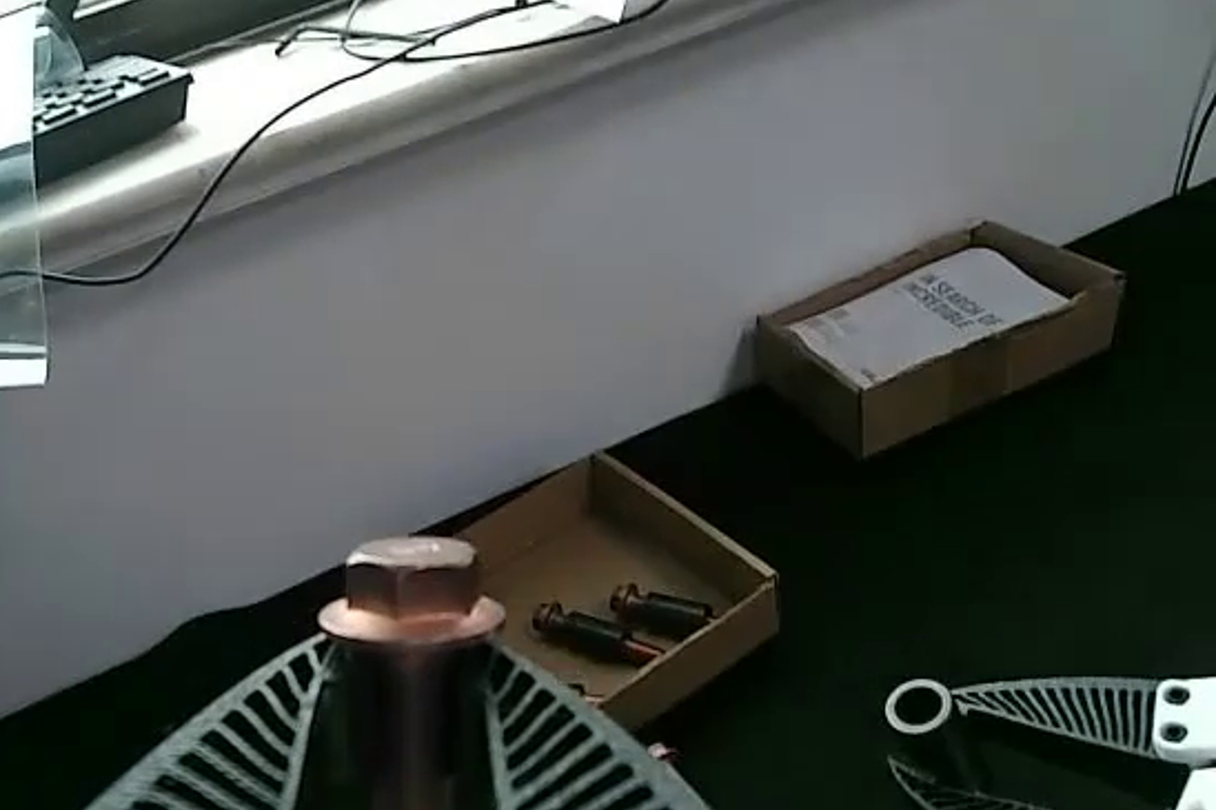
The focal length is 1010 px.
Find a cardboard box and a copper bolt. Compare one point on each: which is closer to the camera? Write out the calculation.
Cardboard box: at (873, 418), depth ≈ 58.8 cm
Copper bolt: at (413, 609), depth ≈ 11.9 cm
Comparison: 11.9 < 58.8
Closer: copper bolt
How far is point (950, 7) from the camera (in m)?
0.551
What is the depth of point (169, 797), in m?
0.094
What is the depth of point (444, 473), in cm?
60.7
